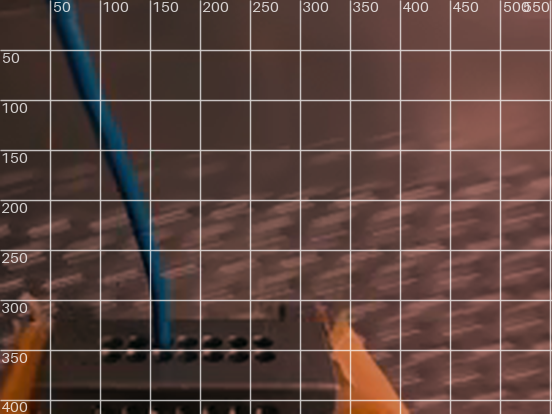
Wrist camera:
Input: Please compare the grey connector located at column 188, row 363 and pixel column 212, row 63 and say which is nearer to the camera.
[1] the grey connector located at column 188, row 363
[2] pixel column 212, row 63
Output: 1
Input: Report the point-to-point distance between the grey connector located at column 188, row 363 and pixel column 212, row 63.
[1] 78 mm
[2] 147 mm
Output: 2
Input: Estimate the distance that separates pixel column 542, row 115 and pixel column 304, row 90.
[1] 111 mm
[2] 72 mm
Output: 2
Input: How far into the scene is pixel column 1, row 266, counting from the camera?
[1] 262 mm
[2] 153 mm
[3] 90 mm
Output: 1
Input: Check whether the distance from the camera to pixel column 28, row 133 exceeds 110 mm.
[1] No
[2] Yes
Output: 2
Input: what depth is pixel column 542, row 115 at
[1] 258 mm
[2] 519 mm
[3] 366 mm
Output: 1
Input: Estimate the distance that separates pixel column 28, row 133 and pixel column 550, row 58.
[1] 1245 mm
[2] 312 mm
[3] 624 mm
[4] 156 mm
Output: 4
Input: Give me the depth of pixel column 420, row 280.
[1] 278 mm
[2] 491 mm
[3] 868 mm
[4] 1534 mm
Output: 1
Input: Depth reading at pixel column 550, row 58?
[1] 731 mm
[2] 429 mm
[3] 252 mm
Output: 3
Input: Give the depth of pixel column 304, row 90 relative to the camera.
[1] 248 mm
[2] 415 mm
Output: 1
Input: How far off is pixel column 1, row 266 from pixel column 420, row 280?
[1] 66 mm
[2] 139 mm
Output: 2
